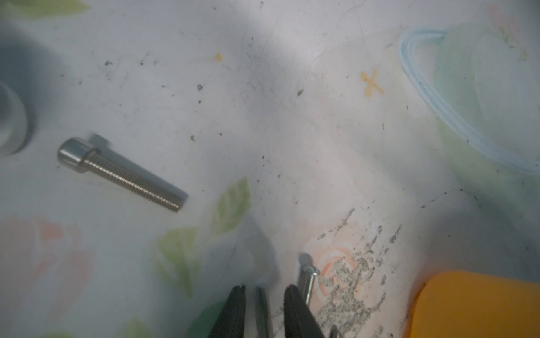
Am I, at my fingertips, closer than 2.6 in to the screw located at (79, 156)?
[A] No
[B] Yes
[A]

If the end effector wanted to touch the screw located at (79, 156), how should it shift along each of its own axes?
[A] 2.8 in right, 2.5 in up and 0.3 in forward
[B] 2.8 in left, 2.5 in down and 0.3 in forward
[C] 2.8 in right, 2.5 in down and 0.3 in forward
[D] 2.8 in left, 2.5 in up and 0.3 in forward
[D]

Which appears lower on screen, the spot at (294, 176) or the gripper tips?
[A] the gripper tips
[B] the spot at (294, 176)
[A]

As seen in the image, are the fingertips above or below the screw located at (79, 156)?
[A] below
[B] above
[A]

